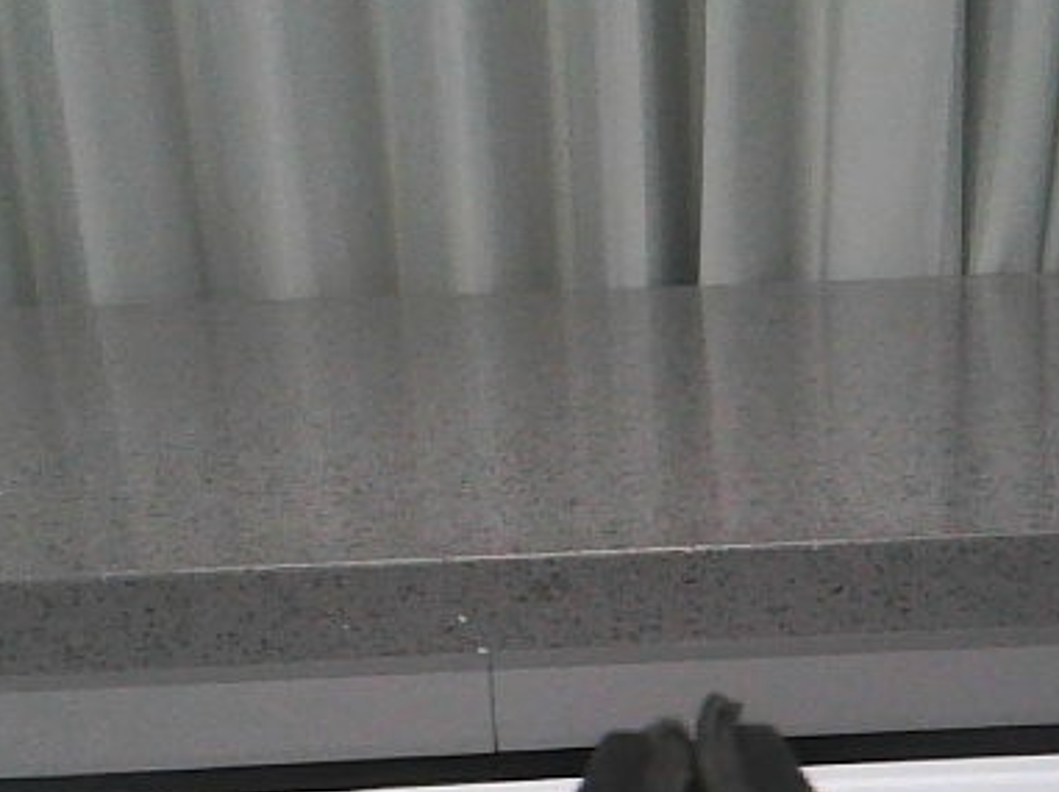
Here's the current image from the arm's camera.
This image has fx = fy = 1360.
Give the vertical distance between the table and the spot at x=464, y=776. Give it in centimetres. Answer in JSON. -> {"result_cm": 0.0}
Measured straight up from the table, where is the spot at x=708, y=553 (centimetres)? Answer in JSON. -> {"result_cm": 9.3}
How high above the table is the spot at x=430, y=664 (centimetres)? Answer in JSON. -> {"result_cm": 4.9}
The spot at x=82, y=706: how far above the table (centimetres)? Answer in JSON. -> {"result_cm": 3.9}
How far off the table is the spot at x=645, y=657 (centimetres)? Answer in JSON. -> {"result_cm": 4.8}
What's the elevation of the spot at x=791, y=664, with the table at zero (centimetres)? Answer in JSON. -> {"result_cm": 4.1}
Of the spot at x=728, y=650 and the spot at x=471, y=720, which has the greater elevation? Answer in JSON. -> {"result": "spot at x=728, y=650"}
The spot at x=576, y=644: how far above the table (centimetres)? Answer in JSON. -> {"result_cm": 5.8}
